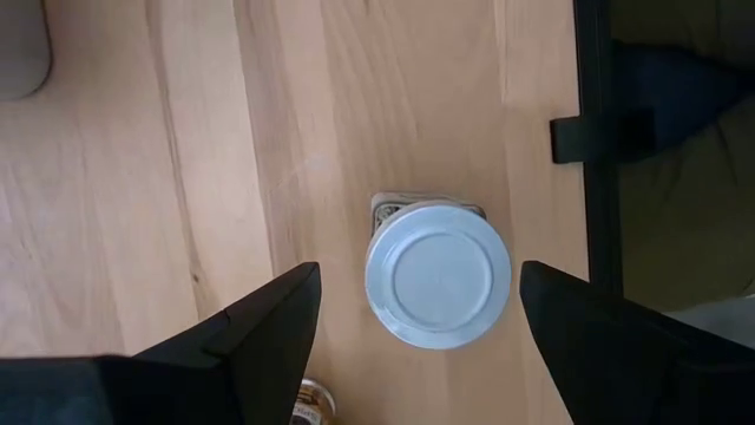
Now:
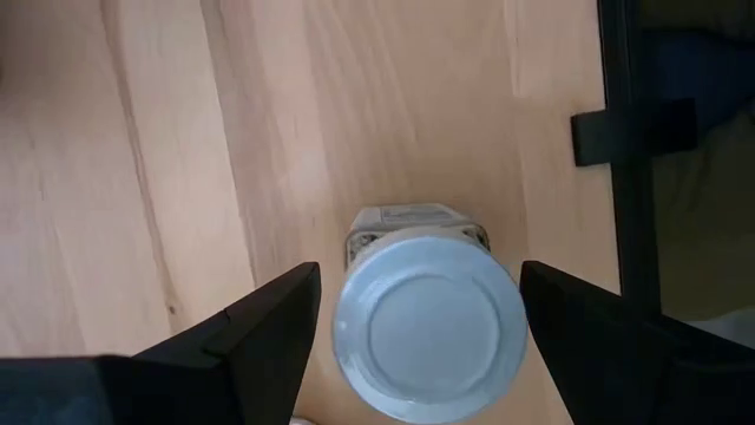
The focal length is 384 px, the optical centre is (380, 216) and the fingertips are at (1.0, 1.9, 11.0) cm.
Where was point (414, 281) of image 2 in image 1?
[428, 238]
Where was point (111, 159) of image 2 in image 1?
[148, 142]
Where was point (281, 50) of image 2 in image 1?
[302, 50]
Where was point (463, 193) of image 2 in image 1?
[458, 183]
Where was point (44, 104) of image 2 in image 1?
[89, 88]
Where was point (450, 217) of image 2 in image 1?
[452, 200]
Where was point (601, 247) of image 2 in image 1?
[574, 235]
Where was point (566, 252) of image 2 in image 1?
[546, 238]
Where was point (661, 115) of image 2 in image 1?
[626, 122]
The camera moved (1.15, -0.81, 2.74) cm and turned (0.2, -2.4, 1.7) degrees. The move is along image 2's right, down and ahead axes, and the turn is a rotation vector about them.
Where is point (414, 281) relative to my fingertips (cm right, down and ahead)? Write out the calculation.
Match in image 1: (428, 238)
Lens distortion: small
Without the rotation = (428, 238) rotated by (-0.2, 2.4, -1.7) degrees = (445, 238)
Parallax in y = 238 - 281 = -43 px
Pixels from centre = 238 - 216 = 22 px
Depth = (focal length × move down - pixels from centre × move ahead) / parallax = (384 × (-0.81) - 22 × 2.74) / (-43) = (-311.04 - 60.28) / (-43) = -371.32 / (-43) = 8.6 cm
Right of the camera = (x - centre x) × depth / focal length = (414 - 380) × 8.6 / 384 = 0.8 cm
Down from the camera = (y - centre y) × depth / focal length = (281 - 216) × 8.6 / 384 = 1.5 cm
Offset = (right, down, depth) - fingertips = (0.8, 1.5, 8.6) - (1.0, 1.9, 11.0) = (-0.2, -0.4, -2.4) cm
Between the fingers? maybe
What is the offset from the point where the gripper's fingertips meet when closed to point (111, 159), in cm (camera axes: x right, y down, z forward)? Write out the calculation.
Match in image 1: (148, 142)
Lens distortion: small
Without the rotation = (148, 142) rotated by (-0.2, 2.4, -1.7) degrees = (168, 152)
Parallax in x = 168 - 111 = 57 px
Pixels from centre = 168 - 380 = -212 px
Depth = (focal length × move right - pixels from centre × move ahead) / parallax = (384 × 1.15 - (-212) × 2.74) / 57 = (441.6 - (-580.88)) / 57 = 1022.48 / 57 = 17.9 cm
Right of the camera ≈ -12.7 cm
Down from the camera ≈ -2.7 cm
Offset = (right, down, depth) - fingertips = (-12.7, -2.7, 17.9) - (1.0, 1.9, 11.0) = (-13.7, -4.6, 6.9) cm
Between the fingers? no
